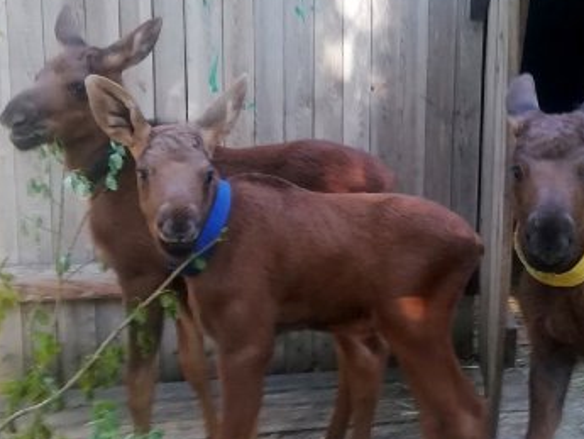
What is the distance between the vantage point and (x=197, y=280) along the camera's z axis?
3092 mm

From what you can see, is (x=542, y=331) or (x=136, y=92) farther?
(x=136, y=92)

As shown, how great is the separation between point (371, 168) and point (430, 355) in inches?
51.6

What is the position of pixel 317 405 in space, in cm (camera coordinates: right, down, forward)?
(15, 109, 521)

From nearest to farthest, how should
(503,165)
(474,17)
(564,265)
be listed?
(564,265) < (503,165) < (474,17)

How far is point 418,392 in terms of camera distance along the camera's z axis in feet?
10.7

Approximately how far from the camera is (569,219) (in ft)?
9.25

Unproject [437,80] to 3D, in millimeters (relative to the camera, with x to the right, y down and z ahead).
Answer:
(947, -902, 5778)

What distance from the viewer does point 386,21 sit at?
568 cm

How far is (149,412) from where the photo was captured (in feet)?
12.8

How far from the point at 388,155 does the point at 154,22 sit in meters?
2.28

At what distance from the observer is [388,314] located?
322 cm

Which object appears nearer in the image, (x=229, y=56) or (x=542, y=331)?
(x=542, y=331)

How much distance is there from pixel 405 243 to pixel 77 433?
241 centimetres

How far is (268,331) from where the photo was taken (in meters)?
3.13

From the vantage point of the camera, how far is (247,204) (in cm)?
322

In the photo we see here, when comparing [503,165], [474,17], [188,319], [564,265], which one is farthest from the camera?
[474,17]

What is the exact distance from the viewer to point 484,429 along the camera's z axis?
3239 mm

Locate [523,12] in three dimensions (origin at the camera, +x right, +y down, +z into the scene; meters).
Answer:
(1.26, -1.12, 4.82)

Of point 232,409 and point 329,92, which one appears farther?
point 329,92

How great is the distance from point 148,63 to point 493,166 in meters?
2.17

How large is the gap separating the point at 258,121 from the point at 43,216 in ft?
4.72

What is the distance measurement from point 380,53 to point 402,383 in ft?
6.94
